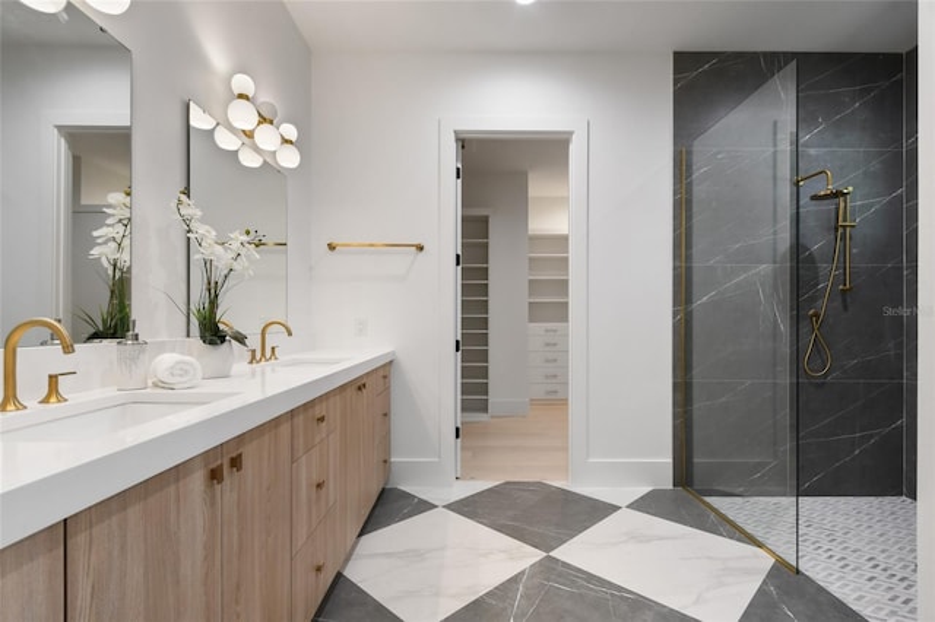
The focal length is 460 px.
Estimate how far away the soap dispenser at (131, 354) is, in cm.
131.4
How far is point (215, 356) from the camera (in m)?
1.593
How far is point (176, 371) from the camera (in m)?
1.317
